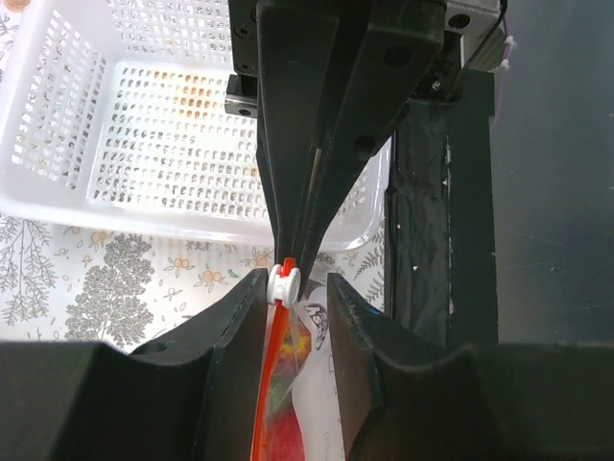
The z-distance from the camera to pixel [322, 162] is 135 millimetres.
The distance from the camera to pixel [162, 291] comes out to 406 millimetres.
The 3D distance between pixel [162, 291] and pixel [473, 285] comes to 349 millimetres.
Comparing pixel [382, 328] with pixel [204, 168], the nearer to the camera is pixel [382, 328].
Pixel [444, 151] sits 465 millimetres from the camera.
The vector from pixel [322, 162] to pixel [382, 328] has a length of 68 millimetres.
Pixel [473, 285] sits 430 millimetres from the camera.
